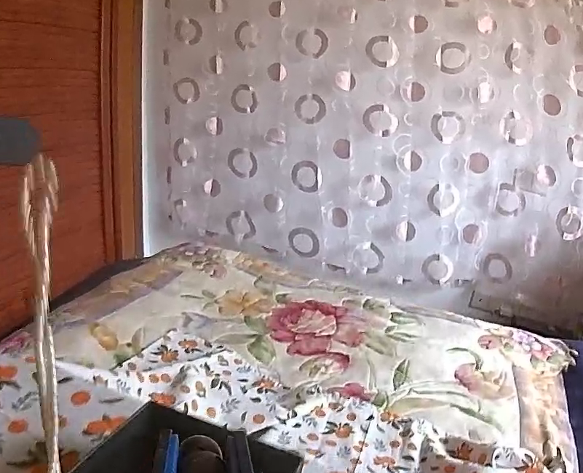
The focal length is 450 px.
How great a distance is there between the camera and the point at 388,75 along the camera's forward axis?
1907 millimetres

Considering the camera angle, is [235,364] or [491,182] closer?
[235,364]

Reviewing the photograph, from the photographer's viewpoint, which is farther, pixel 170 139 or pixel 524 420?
pixel 170 139

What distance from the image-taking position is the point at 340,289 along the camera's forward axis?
1.43 meters

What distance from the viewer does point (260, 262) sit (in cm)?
152.7

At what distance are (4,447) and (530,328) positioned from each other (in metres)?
2.10

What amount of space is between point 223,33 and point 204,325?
1576 millimetres

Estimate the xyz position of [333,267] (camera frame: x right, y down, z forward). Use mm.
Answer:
(206, 144, 2188)

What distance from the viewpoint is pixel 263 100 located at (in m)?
2.10

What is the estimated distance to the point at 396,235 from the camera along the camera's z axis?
206.5 cm

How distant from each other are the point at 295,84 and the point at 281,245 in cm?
79.8

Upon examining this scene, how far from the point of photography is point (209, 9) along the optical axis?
2048mm

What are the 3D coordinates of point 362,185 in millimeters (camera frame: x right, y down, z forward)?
(329, -241, 2061)

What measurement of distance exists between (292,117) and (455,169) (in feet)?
2.54

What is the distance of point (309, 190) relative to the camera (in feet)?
7.02

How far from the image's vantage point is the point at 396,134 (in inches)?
77.17

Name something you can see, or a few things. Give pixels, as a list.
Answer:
- necklace (45, 311)
